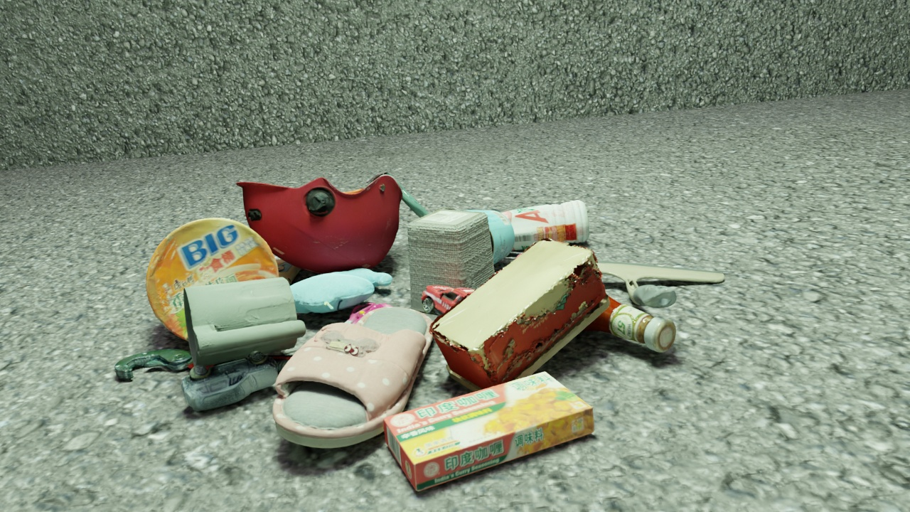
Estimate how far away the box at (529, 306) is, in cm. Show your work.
Opposite edges: (449, 371), (595, 259)
True size parallel to the image plane ≈ 18.0 cm
Size in the image = √((595 - 449)² + (371 - 259)²) = 184 px
Focal length ≈ 650 px
Depth = focal length × true size / size in the image = 650 × 18.0 / 184 = 63.6 cm
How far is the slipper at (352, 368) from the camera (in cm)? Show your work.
Opposite edges: (276, 379), (416, 378)
True size parallel to the image plane ≈ 13.6 cm
Size in the image = √((416 - 276)² + (379 - 378)²) = 140 px
Depth = focal length × true size / size in the image = 650 × 13.6 / 140 = 63.1 cm
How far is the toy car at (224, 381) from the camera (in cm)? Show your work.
Opposite edges: (182, 391), (280, 368)
True size parallel to the image plane ≈ 9.7 cm
Size in the image = √((280 - 182)² + (391 - 368)²) = 101 px
Depth = focal length × true size / size in the image = 650 × 9.7 / 101 = 62.4 cm
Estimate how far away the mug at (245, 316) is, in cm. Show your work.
Opposite edges: (187, 338), (304, 323)
True size parallel to the image plane ≈ 12.1 cm
Size in the image = √((304 - 187)² + (338 - 323)²) = 118 px
Depth = focal length × true size / size in the image = 650 × 12.1 / 118 = 66.7 cm
